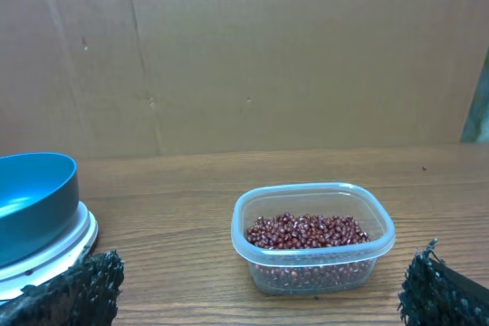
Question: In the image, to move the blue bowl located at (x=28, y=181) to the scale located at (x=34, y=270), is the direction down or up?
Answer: down

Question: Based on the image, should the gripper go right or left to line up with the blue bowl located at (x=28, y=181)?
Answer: left

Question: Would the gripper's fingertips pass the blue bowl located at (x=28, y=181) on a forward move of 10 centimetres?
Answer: No

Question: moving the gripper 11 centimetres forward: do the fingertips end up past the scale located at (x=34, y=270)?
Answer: No

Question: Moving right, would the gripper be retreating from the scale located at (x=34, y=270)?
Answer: Yes

